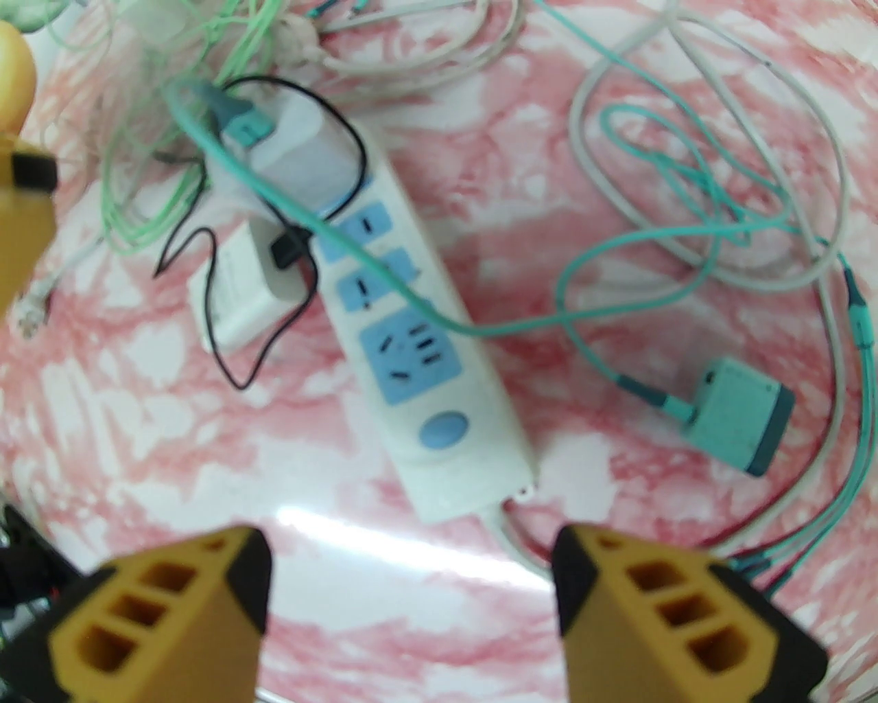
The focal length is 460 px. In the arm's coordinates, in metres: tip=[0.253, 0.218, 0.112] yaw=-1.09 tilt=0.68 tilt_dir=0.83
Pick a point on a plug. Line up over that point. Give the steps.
Plug: pixel (302, 144)
Where the gripper would land: (475, 492)
Error right in the image ≈ -0.050 m
Error up in the image ≈ 0.123 m
Image right, in the arm's axes = (cos(yaw), sin(yaw)) = (cos(-1.09), sin(-1.09)) = (0.462, -0.887)
Image up, in the arm's axes = (-sin(yaw), cos(yaw)) = (0.887, 0.462)
Move = error right × image right + error up × image up = -0.050 × (0.462, -0.887) + 0.123 × (0.887, 0.462) = (0.086, 0.101) m
New position = tip + move = (0.253, 0.218) + (0.086, 0.101) = (0.339, 0.319) m
Distance to move = √(0.086² + 0.101²) = 0.133 m
Lined up to begin with (within 0.02 m)? 0.133 ≥ 0.02, so no
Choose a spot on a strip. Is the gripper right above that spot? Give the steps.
Strip: pixel (453, 474)
Where the gripper would land: (475, 492)
Error right in the image ≈ -0.009 m
Error up in the image ≈ 0.007 m
Image right, in the arm's axes = (cos(yaw), sin(yaw)) = (cos(-1.09), sin(-1.09)) = (0.462, -0.887)
Image up, in the arm's axes = (-sin(yaw), cos(yaw)) = (0.887, 0.462)
Move = error right × image right + error up × image up = -0.009 × (0.462, -0.887) + 0.007 × (0.887, 0.462) = (0.002, 0.011) m
New position = tip + move = (0.253, 0.218) + (0.002, 0.011) = (0.255, 0.229) m
Distance to move = √(0.002² + 0.011²) = 0.011 m
Lined up (within 0.02 m)? 0.011 < 0.02, so yes
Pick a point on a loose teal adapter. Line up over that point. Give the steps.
Loose teal adapter: pixel (742, 415)
Where the gripper would land: (475, 492)
Error right in the image ≈ 0.113 m
Error up in the image ≈ 0.022 m
Image right, in the arm's axes = (cos(yaw), sin(yaw)) = (cos(-1.09), sin(-1.09)) = (0.462, -0.887)
Image up, in the arm's axes = (-sin(yaw), cos(yaw)) = (0.887, 0.462)
Move = error right × image right + error up × image up = 0.113 × (0.462, -0.887) + 0.022 × (0.887, 0.462) = (0.072, -0.090) m
New position = tip + move = (0.253, 0.218) + (0.072, -0.090) = (0.325, 0.128) m
Distance to move = √(0.072² + (-0.090)²) = 0.115 m
Lined up to begin with (within 0.02 m)? 0.115 ≥ 0.02, so no
